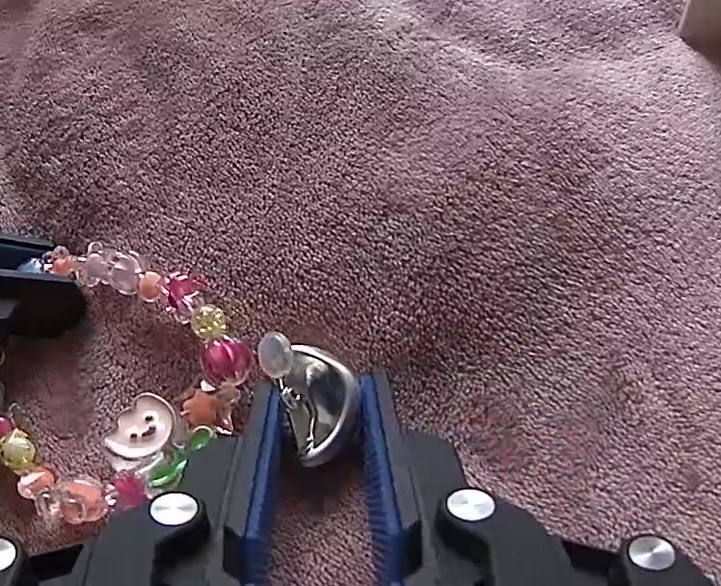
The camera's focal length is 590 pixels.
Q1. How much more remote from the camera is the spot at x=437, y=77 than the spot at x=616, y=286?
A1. 35 mm

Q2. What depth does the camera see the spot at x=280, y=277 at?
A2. 130 mm

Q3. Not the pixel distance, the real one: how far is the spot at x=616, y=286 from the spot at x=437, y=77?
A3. 76 mm

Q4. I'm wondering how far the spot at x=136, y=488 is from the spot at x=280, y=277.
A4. 55 mm

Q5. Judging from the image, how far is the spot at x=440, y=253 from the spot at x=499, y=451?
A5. 45 mm

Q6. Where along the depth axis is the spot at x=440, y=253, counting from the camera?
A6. 128 mm

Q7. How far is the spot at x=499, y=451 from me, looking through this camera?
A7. 107 mm

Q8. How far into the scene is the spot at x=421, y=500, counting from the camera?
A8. 84 mm

